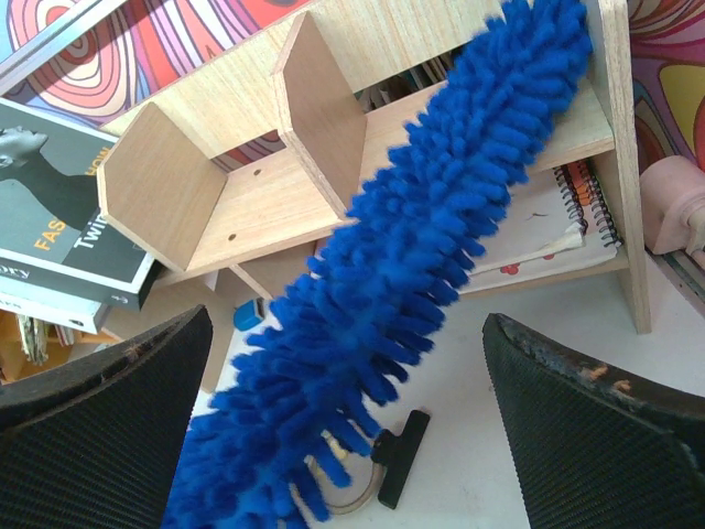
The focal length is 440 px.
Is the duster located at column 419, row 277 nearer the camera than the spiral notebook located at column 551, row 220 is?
Yes.
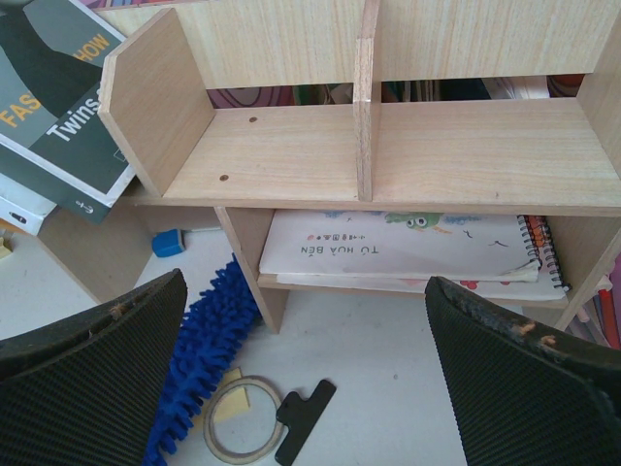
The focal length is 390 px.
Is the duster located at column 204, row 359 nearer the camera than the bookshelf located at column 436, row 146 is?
No.
